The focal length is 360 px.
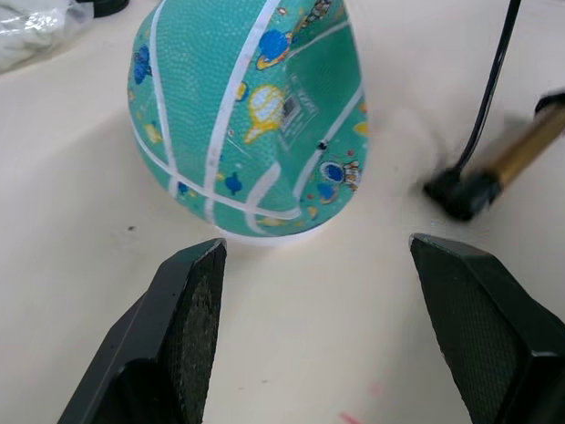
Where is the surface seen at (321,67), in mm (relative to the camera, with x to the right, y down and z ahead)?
(27, -102, 251)

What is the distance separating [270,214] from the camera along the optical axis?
0.18 metres

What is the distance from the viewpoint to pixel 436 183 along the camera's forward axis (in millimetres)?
290

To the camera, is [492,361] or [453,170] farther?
[453,170]

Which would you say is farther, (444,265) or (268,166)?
(268,166)

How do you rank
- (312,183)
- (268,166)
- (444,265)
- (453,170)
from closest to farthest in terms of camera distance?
1. (444,265)
2. (268,166)
3. (312,183)
4. (453,170)

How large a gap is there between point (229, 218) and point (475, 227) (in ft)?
0.64

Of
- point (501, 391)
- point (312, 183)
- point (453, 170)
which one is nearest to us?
point (501, 391)

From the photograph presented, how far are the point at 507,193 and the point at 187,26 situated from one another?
0.896 feet

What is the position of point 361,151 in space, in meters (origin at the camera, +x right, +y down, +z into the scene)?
(0.056, -0.043, 0.255)

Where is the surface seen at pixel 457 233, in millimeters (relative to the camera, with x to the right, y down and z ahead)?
(131, 16, 270)

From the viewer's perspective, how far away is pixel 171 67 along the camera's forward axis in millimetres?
160

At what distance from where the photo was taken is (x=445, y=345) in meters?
0.08

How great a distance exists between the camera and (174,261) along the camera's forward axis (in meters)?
0.08

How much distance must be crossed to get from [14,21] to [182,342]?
0.48m

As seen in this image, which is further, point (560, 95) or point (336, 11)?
point (560, 95)

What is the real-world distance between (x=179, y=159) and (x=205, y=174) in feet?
0.05

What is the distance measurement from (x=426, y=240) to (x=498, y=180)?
22.2 centimetres

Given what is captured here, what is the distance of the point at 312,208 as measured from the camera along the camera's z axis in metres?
0.22

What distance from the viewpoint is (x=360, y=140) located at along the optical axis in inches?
10.10

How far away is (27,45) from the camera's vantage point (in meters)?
0.38

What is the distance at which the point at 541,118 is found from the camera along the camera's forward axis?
0.31 meters
